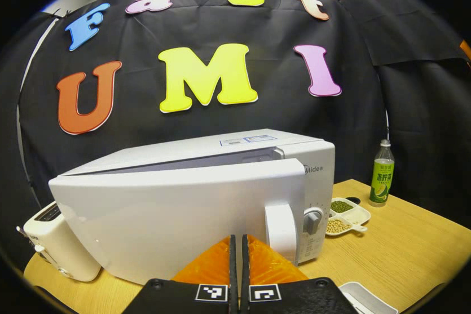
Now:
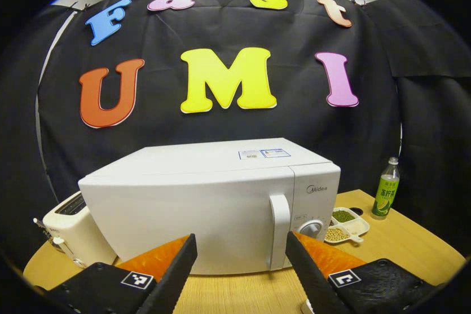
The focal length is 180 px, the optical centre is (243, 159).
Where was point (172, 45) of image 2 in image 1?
[149, 46]
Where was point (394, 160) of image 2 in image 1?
[386, 142]
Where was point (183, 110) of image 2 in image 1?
[162, 109]
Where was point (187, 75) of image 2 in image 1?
[165, 75]
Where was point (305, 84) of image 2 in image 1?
[285, 77]
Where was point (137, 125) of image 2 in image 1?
[115, 129]
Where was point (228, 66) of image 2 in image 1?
[206, 63]
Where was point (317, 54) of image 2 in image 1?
[296, 47]
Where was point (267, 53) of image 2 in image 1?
[245, 49]
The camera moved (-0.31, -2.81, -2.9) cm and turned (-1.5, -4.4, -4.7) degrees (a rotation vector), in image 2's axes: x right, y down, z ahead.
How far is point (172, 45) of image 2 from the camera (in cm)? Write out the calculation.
Match in image 1: (149, 46)
Lens distortion: too large to triangulate
Depth by eye ≈ 52.0 cm
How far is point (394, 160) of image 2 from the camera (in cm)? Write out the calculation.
Match in image 1: (386, 142)
Lens distortion: too large to triangulate
Depth by eye ≈ 33.9 cm
